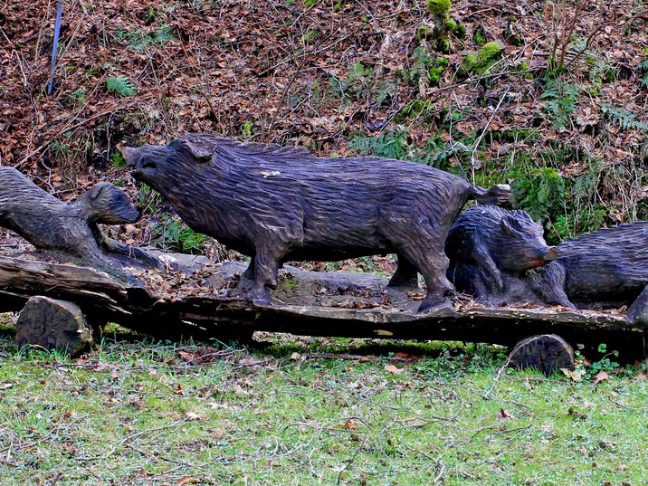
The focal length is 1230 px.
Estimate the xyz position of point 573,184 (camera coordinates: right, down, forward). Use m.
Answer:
(2.18, -0.51, 10.57)

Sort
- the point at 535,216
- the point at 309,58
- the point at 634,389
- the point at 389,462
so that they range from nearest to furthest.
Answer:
the point at 389,462, the point at 634,389, the point at 535,216, the point at 309,58

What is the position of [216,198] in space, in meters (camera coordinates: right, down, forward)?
(-0.66, -0.28, 7.70)

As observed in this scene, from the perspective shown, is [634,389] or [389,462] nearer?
[389,462]

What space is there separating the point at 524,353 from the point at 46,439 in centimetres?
278

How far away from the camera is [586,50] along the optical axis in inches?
457

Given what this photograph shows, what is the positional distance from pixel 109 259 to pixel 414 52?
4928 mm

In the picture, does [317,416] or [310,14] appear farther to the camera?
[310,14]

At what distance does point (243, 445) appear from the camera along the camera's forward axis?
6.13 m

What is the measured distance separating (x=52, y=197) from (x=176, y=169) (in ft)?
3.31

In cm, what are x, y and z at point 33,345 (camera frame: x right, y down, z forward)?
(-177, 62, 776)

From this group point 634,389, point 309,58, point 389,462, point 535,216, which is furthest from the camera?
point 309,58

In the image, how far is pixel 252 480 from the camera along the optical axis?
568 cm

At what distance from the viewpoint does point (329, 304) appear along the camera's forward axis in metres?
7.80

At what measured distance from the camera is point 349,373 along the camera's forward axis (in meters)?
7.41

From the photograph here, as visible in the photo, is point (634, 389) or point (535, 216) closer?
point (634, 389)

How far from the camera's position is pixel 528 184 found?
10.7 metres

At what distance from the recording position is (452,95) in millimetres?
11580

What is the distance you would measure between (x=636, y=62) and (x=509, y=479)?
268 inches

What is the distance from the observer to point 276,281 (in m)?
7.77

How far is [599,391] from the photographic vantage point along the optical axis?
6901 mm

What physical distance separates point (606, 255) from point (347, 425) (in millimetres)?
2164

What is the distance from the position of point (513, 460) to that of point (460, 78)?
648cm
